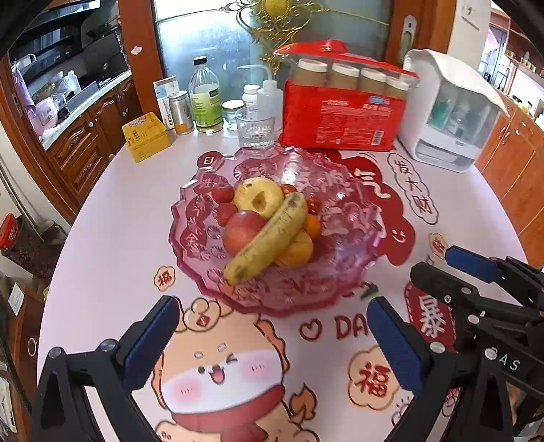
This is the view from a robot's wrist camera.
> Out of the red apple near x=241, y=230 and the point near x=146, y=136, which one is the farther away?
the point near x=146, y=136
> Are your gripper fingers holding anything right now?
No, they're empty.
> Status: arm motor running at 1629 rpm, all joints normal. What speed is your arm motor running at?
My arm motor is running at 1629 rpm.
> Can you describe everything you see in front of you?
I see a table with a patterned cloth and a pinkish see-through bowl of fruit in the middle. Behind it are a bottle, a clear glass, a yellow box and a red holder with jars. Wooden cabinets and more of the room are visible in the background, and my black gripper fingers show at the edges.
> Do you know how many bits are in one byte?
Eight bits.
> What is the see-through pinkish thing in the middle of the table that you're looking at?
It's a bowl with fruit in it.
> How distant is the point near x=146, y=136 from the banana near x=268, y=240?
0.429 meters
